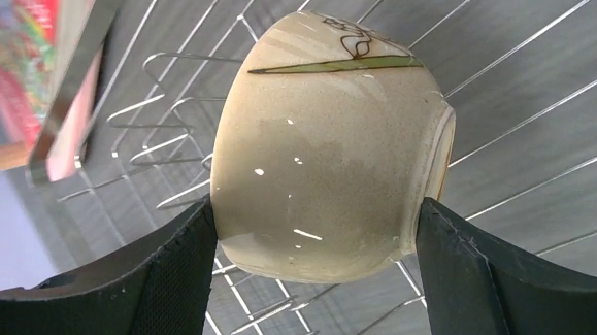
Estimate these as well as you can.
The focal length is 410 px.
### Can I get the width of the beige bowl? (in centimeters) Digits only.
7.6

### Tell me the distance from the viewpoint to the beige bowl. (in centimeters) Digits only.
12.4

